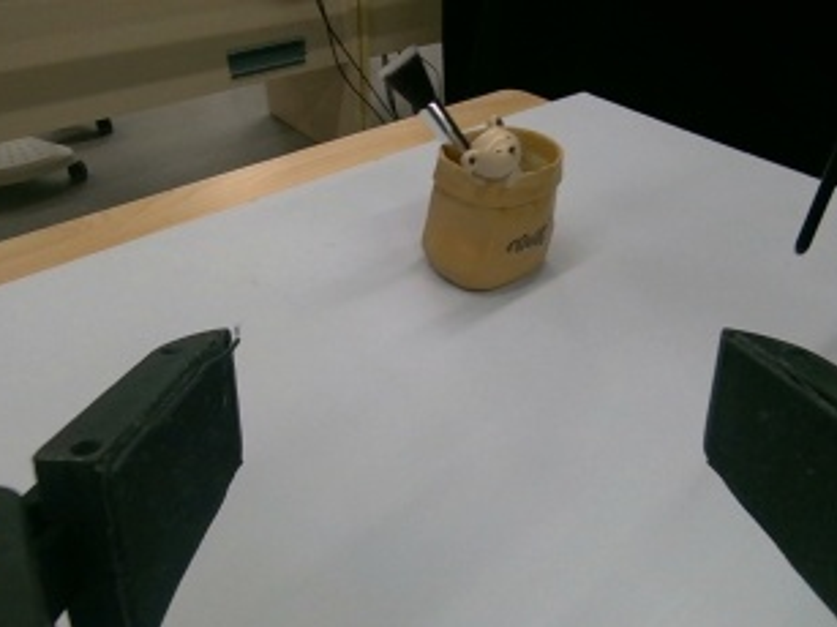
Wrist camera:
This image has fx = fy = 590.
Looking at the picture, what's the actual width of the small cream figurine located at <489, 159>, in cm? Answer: About 3.0 centimetres.
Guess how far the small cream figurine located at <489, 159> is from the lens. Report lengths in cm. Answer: Around 31.3 centimetres.
